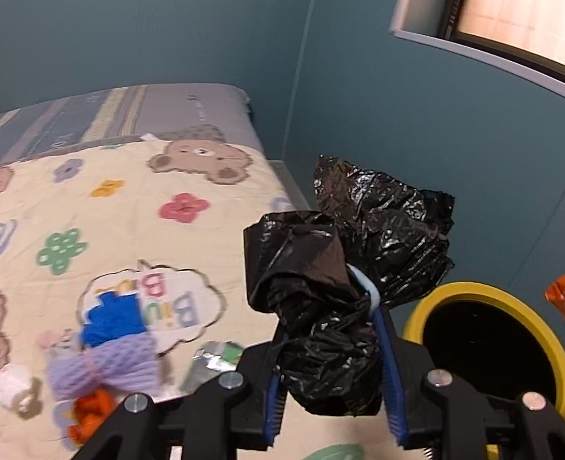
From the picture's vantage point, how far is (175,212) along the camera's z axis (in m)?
0.51

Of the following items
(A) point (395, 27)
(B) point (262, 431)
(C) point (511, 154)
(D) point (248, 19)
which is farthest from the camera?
(D) point (248, 19)

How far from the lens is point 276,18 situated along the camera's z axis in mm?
1369

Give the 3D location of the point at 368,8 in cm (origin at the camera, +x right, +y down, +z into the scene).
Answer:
(26.8, -78.7, 89.4)

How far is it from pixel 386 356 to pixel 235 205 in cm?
47.6

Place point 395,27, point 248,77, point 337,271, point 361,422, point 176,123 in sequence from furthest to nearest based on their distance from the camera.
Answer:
point 248,77 → point 176,123 → point 395,27 → point 361,422 → point 337,271

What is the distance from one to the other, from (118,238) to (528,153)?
0.72 meters

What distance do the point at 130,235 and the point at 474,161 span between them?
0.67 meters

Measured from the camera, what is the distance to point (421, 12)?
75.1cm

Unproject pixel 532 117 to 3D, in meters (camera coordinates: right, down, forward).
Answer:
(0.443, -0.214, 0.422)

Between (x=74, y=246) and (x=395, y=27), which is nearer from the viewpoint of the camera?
(x=74, y=246)

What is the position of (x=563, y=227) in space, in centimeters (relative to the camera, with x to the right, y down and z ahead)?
(46.8, -0.8, 38.1)

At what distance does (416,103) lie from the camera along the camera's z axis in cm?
74.2

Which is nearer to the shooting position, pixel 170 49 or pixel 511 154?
pixel 511 154

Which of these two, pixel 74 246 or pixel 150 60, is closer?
pixel 74 246

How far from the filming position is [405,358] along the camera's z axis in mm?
81

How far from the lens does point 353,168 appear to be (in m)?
0.16

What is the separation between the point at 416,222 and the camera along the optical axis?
0.13m

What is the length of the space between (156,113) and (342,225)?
1.11m

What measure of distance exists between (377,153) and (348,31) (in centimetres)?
54.8

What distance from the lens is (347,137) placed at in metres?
1.12

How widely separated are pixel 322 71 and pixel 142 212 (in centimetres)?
111.5

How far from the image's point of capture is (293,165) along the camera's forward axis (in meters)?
1.72
